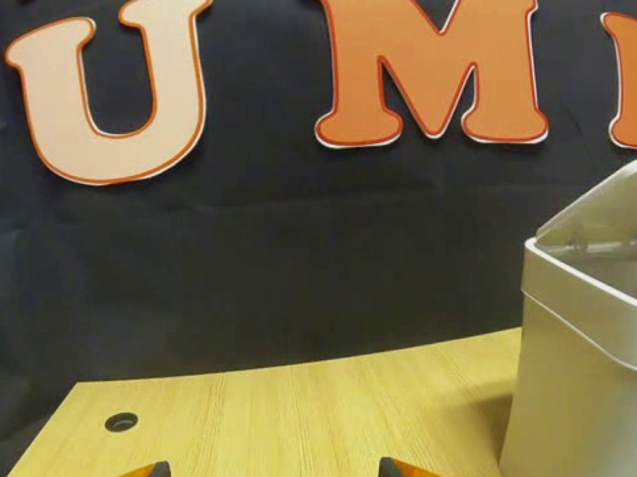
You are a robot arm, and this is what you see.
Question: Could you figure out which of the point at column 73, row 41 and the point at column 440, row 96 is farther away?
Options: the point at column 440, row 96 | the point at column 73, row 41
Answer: the point at column 440, row 96

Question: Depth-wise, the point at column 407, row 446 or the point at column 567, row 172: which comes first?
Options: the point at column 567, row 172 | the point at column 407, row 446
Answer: the point at column 407, row 446

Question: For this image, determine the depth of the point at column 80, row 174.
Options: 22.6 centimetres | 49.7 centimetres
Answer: 49.7 centimetres

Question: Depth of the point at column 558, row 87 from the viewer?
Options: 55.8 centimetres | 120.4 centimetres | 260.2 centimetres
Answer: 55.8 centimetres

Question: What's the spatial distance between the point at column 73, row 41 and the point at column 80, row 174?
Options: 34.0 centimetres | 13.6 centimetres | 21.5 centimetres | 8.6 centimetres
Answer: 21.5 centimetres

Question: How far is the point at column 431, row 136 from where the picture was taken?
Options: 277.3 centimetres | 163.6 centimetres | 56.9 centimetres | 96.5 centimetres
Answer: 56.9 centimetres

